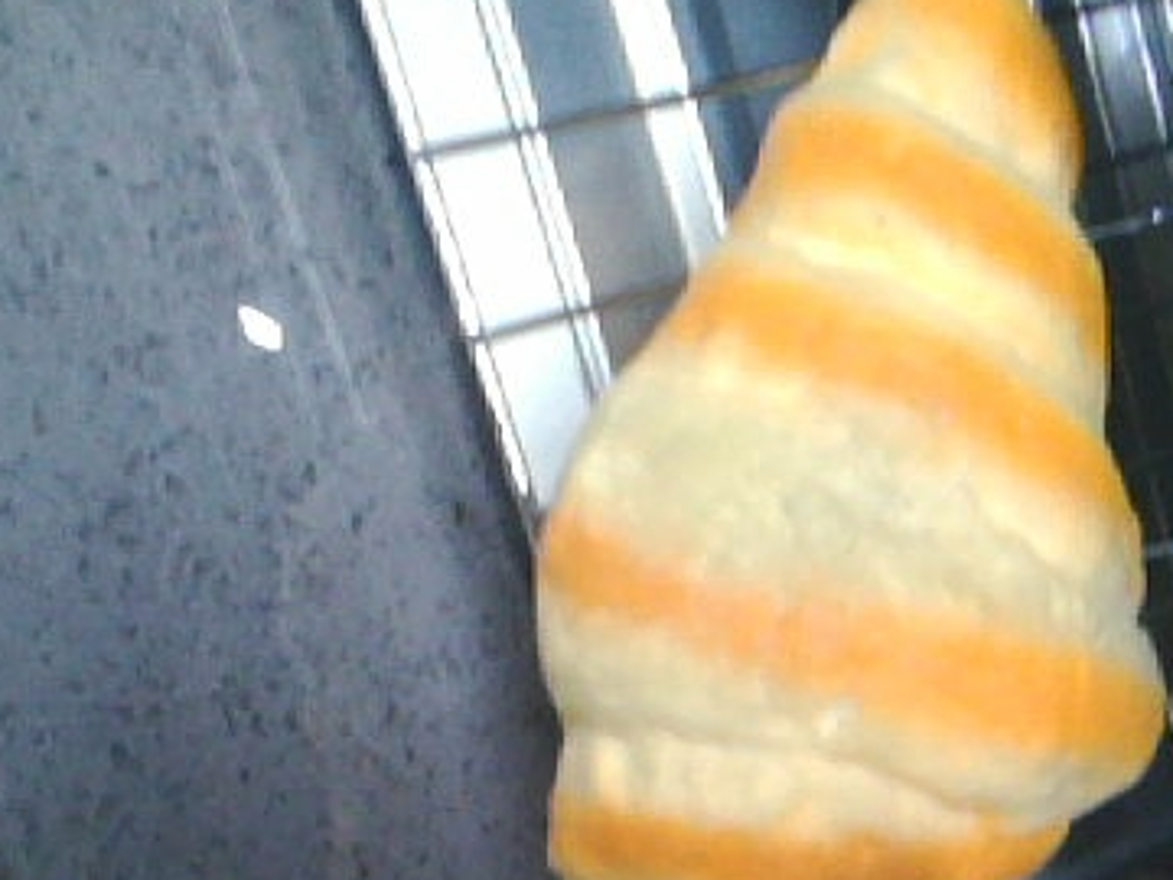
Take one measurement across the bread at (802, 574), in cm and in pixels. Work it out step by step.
Real span ≈ 7.5 cm
Edges: (540, 603), (1143, 538)
Span in pixels = √((1143 - 540)² + (603 - 538)²) = 606 px
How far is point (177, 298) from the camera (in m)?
0.250
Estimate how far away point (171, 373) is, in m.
0.249
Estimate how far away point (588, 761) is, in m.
0.184
